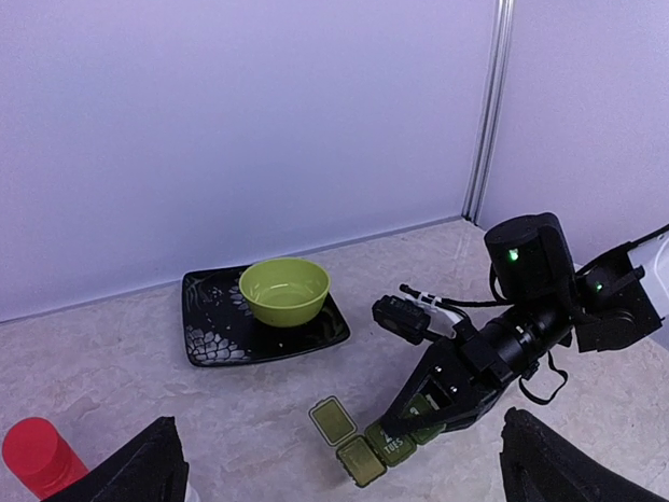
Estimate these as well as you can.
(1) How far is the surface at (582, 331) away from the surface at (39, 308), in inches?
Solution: 27.6
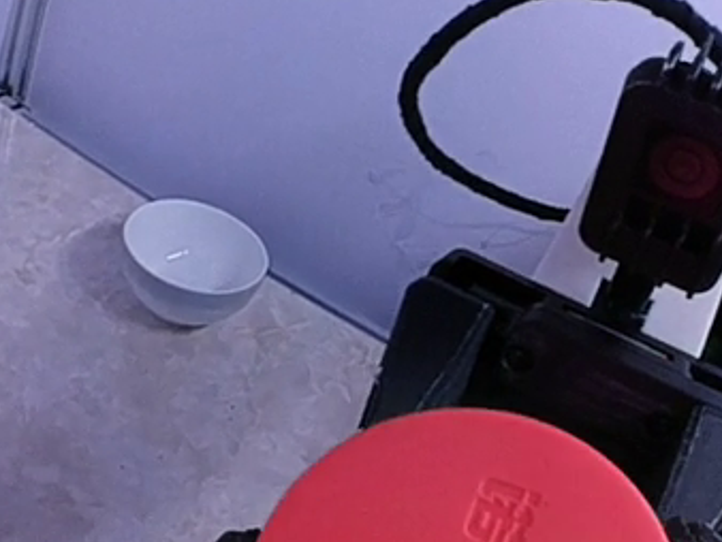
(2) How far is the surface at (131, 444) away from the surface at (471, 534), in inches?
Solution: 17.8
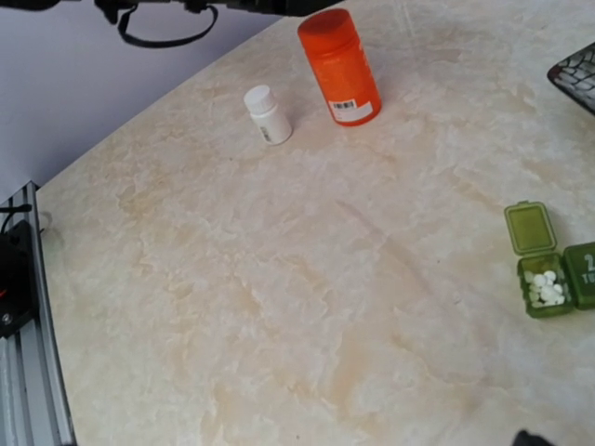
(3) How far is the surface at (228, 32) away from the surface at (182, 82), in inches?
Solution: 4.4
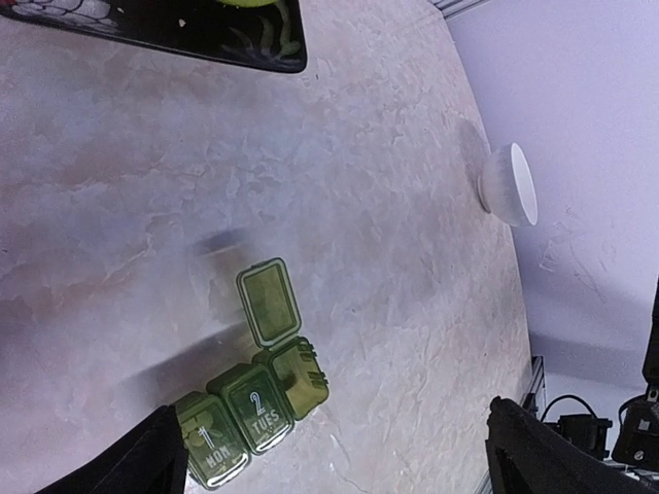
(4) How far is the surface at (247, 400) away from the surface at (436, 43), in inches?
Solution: 21.1
